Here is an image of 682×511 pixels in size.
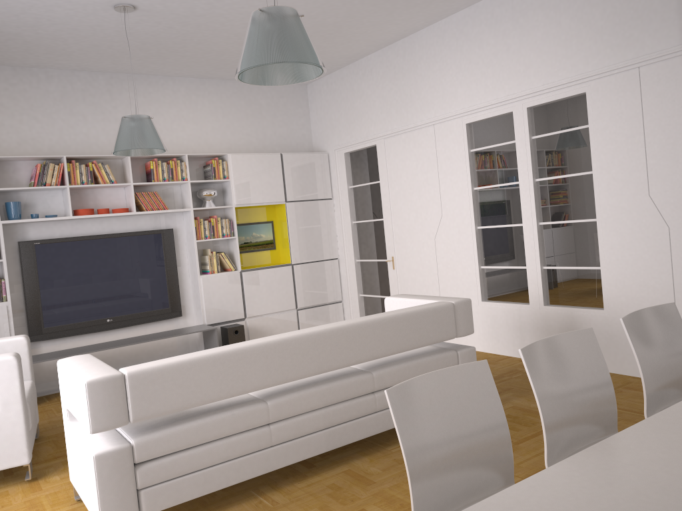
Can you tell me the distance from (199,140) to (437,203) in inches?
125

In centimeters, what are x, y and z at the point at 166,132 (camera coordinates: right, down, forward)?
(-215, -137, 728)

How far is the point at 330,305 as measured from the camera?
8101mm

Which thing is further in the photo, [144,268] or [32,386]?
[144,268]

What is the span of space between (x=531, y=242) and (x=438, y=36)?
242cm

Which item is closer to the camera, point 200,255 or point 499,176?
point 499,176

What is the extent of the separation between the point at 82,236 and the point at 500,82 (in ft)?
15.5

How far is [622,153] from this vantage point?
472 centimetres

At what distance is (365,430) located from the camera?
368 centimetres

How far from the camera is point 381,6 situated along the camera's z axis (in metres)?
5.63

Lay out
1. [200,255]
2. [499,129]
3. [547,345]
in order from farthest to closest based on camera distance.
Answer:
[200,255] → [499,129] → [547,345]

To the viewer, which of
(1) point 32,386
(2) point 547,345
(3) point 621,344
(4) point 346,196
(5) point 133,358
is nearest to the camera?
(2) point 547,345

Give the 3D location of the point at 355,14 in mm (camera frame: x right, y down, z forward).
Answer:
(146, -2238, 5770)

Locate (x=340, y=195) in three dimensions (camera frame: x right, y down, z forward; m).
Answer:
(0.00, -0.65, 7.99)

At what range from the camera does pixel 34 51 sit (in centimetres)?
595

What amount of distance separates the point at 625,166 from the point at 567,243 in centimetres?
87

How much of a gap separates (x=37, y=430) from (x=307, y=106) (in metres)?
5.47

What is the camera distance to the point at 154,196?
686 cm

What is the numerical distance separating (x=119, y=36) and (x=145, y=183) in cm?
168

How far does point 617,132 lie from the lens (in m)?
4.74

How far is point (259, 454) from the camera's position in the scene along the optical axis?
3.27 metres

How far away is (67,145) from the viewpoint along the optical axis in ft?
21.8

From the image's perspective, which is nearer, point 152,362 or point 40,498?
point 152,362
